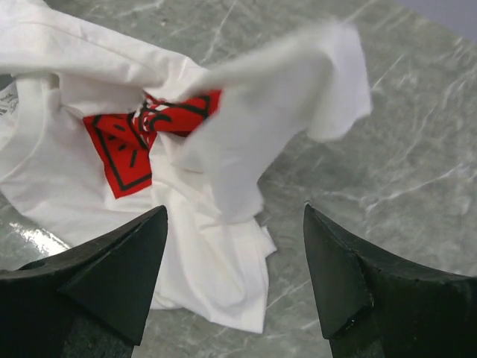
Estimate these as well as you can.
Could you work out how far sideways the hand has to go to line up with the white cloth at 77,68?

7 inches to the left

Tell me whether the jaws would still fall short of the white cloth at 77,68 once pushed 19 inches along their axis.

no

